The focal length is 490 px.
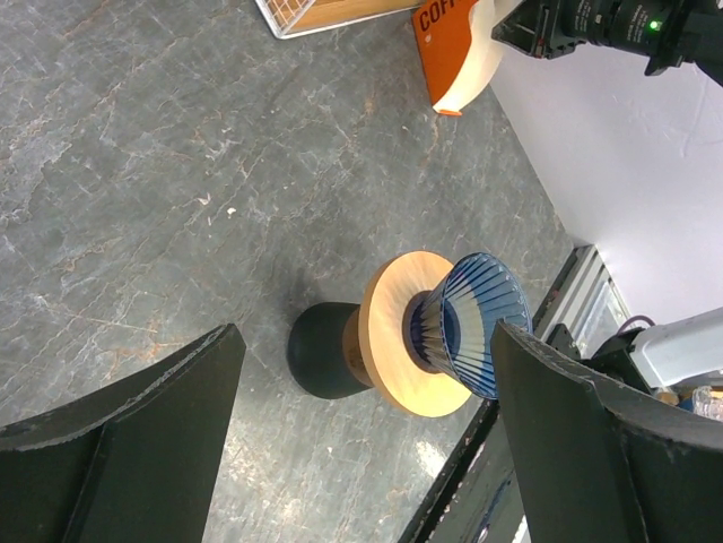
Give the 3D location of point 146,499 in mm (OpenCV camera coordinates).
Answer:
(-38, 40, 87)

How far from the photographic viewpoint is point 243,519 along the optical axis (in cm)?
39.0

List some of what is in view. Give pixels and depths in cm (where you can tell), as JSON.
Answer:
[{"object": "dripper", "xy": [365, 339], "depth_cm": 32.3}, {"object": "dark vessel", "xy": [320, 351], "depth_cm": 41.1}, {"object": "ring", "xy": [393, 328]}]

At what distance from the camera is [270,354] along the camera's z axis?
0.432m

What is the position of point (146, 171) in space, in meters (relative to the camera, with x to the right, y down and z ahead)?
(-0.173, -0.080, 0.394)

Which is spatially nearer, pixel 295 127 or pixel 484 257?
pixel 484 257

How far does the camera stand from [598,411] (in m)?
0.081

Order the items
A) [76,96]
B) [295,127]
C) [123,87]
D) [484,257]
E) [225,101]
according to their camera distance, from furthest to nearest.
[295,127]
[225,101]
[123,87]
[76,96]
[484,257]

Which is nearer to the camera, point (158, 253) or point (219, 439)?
point (219, 439)

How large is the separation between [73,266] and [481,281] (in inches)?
11.27

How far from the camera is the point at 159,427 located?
0.301 ft

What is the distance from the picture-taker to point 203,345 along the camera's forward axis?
122 mm

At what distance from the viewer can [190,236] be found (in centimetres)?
40.7

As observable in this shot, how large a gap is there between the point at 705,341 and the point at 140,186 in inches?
23.21

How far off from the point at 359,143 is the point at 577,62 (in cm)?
39.3

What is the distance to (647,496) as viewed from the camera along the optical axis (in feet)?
0.214

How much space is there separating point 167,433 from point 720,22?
0.504 m

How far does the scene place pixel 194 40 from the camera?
17.48 inches
